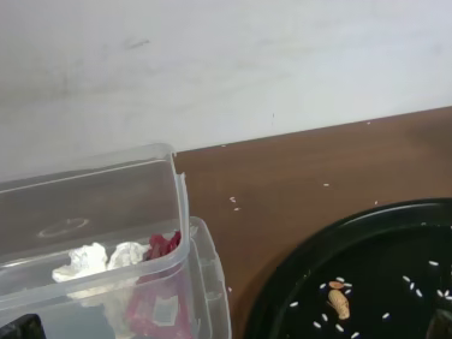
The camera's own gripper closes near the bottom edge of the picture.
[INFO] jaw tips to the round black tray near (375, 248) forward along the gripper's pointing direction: 23.0 centimeters
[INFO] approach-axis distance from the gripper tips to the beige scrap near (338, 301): 17.2 centimeters
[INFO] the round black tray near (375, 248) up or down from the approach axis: down
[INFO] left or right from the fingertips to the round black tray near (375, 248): right
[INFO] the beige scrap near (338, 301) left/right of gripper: right
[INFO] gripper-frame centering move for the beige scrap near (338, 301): 8.0 centimeters to the right, 14.1 centimeters down
